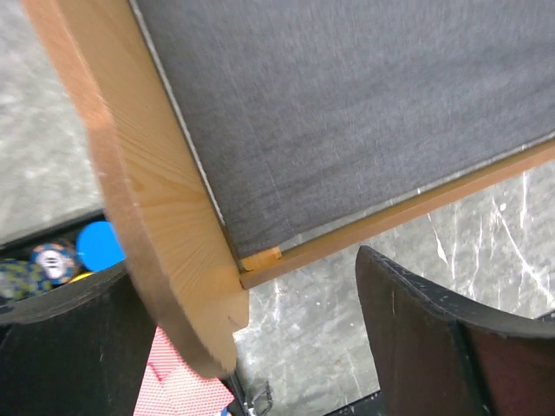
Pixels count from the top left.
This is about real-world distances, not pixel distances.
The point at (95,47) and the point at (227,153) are 0.154 meters apart.
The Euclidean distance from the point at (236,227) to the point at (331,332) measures 0.176 meters.
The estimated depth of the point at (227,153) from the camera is 0.278 meters.
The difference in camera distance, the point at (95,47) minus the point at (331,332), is -0.239 meters.
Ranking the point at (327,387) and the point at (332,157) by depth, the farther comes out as the point at (327,387).
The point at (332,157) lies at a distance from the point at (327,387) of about 0.252 meters.
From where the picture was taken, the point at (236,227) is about 0.275 meters away.
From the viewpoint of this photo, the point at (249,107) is 0.282 meters away.
